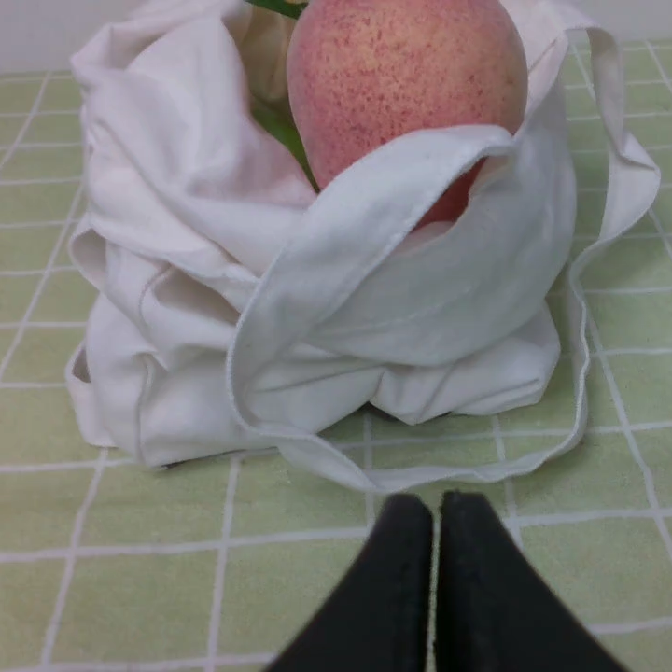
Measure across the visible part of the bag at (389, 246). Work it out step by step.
Real size ≈ 20.4 cm
Edges: (69, 246), (605, 246)
Size in the image = 605 - 69 = 536 px
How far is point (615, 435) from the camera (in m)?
0.304
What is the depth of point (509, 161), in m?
0.234
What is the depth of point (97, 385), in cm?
26.9
